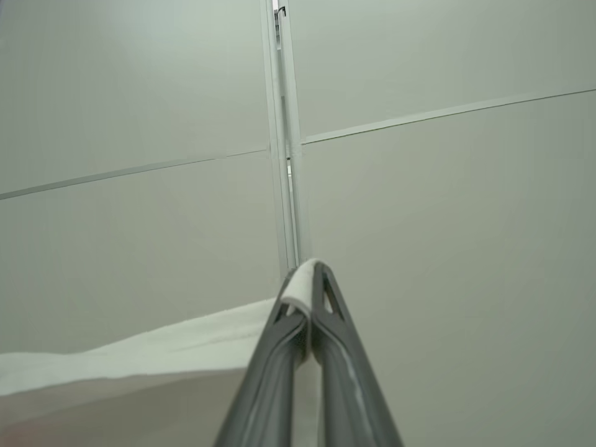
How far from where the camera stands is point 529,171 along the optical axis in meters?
0.503

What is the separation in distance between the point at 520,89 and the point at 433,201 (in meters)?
0.267

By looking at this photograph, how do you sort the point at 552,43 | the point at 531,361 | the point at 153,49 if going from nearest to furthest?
the point at 531,361 < the point at 552,43 < the point at 153,49

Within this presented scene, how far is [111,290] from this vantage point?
58.8 centimetres

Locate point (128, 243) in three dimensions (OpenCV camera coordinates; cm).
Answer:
(-33.4, 3.8, 60.3)

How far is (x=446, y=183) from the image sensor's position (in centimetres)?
52.5

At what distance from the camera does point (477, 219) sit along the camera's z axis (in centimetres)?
50.2

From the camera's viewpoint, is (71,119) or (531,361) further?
(71,119)

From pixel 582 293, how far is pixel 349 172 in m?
0.415

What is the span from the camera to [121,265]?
0.596 m

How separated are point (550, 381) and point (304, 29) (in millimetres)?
768

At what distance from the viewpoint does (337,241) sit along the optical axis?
536 mm

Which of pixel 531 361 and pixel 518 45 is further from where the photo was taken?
pixel 518 45

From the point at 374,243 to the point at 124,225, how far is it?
1.593ft

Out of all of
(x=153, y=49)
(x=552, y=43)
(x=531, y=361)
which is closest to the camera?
(x=531, y=361)

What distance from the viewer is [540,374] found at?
0.445 m

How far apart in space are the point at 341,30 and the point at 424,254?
0.478 metres

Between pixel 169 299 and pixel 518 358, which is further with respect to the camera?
pixel 169 299

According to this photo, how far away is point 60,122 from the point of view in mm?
682

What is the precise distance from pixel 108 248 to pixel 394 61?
2.204 ft

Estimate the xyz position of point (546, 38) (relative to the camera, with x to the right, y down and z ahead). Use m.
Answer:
(0.465, -0.347, 0.539)

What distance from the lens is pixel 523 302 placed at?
18.21 inches

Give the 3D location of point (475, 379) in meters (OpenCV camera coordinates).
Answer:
(0.274, 0.241, 0.461)
